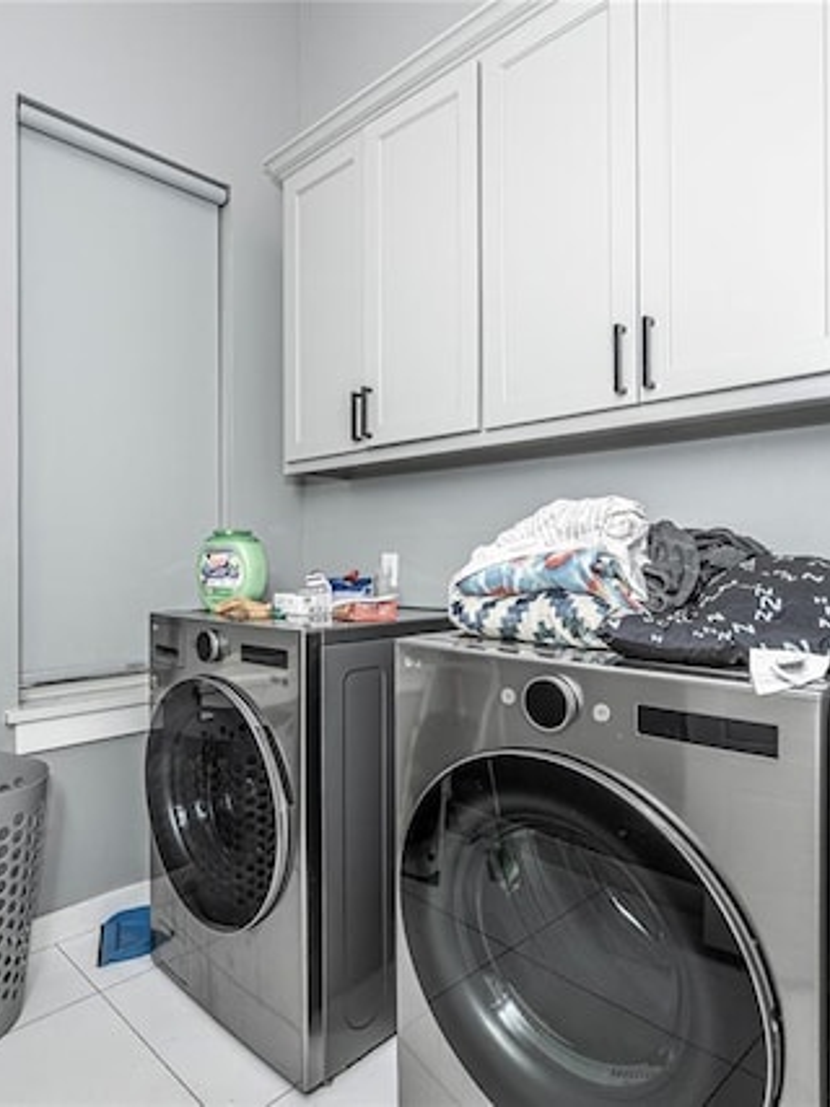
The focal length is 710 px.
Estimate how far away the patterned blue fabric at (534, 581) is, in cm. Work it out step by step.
Edge pixels: (453, 584), (641, 599)
Real size ≈ 31.3 cm
Size in the image = sqrt((641 - 453)^2 + (599 - 584)^2) = 189 px
Distance = focal length * real size / size in the image = 710 * 31.3 / 189 = 117.6 cm
